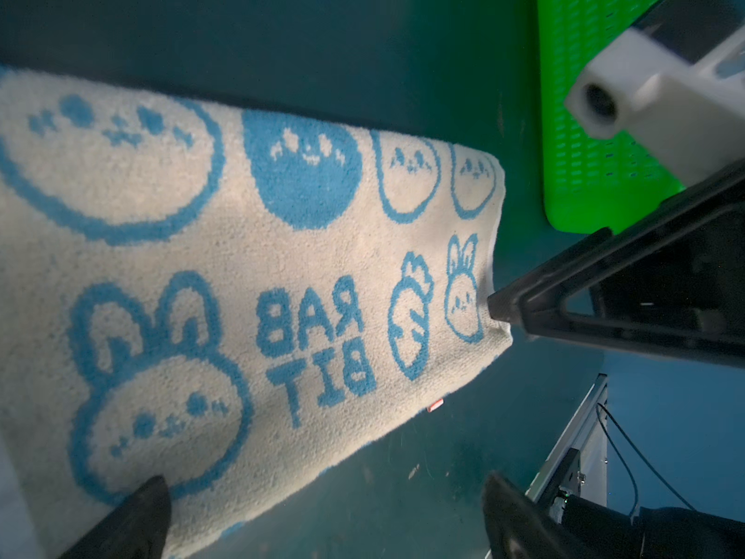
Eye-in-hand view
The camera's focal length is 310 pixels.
### How far forward is the folded blue-cream towel at column 223, row 270, measured from the fingertips along where the gripper points?
Still 3.2 centimetres.

### Relative to the hand, does the folded blue-cream towel at column 223, row 270 fall on the left or right?
From what I can see, left.

